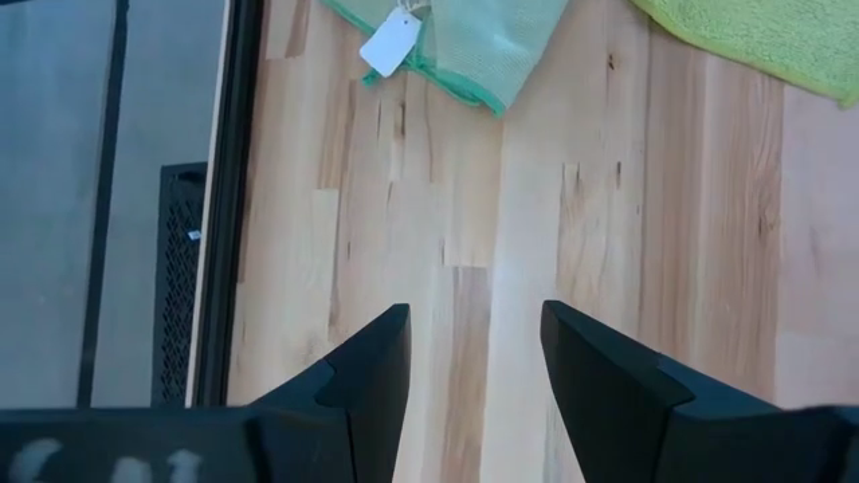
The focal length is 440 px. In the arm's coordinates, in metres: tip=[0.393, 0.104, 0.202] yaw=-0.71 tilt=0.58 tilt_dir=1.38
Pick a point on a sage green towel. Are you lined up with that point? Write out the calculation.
Sage green towel: at (792, 38)
Going straight down, the gripper lands at: (541, 314)
Offset right in the picture ~ 0.161 m
Offset up in the picture ~ 0.170 m
Picture right, in the arm's axes = (cos(yaw), sin(yaw)) = (cos(-0.71), sin(-0.71)) = (0.758, -0.652)
Picture up, in the arm's axes = (-sin(yaw), cos(yaw)) = (0.652, 0.758)
Move = offset right * picture right + offset up * picture up = 0.161 * (0.758, -0.652) + 0.170 * (0.652, 0.758) = (0.233, 0.024) m
Target = tip + move = (0.393, 0.104) + (0.233, 0.024) = (0.626, 0.128) m
Length of the move = sqrt(0.233**2 + 0.024**2) = 0.234 m
Lined up (within 0.02 m)? 0.234 >= 0.02, so no
